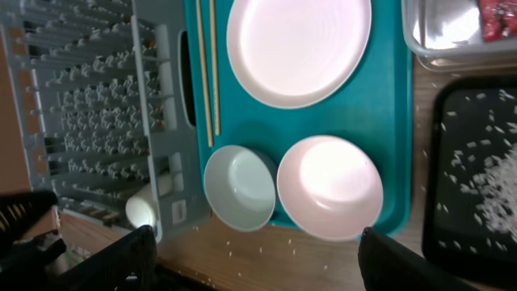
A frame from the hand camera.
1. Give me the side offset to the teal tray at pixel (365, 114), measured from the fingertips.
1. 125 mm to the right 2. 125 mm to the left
1
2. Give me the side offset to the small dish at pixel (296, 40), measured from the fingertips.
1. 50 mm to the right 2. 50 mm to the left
1
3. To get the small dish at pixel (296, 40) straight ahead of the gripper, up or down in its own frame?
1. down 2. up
2
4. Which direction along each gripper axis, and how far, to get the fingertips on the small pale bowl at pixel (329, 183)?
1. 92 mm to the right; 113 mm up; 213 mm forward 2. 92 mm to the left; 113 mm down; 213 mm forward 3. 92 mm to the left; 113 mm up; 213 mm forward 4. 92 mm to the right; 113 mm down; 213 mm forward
4
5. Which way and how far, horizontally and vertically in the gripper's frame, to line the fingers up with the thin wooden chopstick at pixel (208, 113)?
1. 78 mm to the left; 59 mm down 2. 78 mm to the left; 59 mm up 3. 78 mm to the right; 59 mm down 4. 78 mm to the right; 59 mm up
1
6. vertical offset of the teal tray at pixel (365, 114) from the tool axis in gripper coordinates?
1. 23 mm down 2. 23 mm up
1
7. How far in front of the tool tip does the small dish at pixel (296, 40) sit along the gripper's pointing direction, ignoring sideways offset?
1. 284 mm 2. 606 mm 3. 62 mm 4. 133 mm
1
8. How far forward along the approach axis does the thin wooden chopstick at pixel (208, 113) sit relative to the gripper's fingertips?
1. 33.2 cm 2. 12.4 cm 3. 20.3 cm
1
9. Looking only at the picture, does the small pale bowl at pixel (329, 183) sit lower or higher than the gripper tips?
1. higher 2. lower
1
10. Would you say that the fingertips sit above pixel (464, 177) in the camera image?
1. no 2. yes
1
